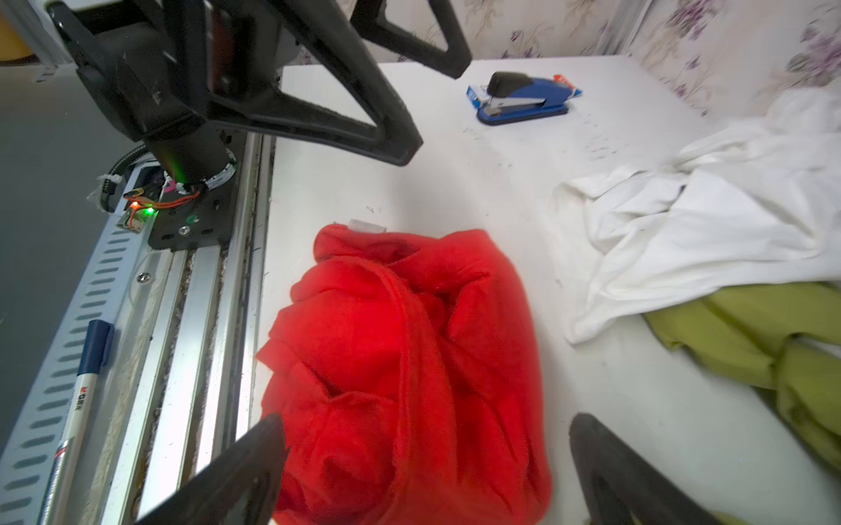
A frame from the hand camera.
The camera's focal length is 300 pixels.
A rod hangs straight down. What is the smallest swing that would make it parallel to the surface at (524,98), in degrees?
8
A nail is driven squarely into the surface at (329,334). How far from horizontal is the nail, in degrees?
73
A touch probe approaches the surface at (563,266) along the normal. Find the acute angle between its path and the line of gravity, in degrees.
0
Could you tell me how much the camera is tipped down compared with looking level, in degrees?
55
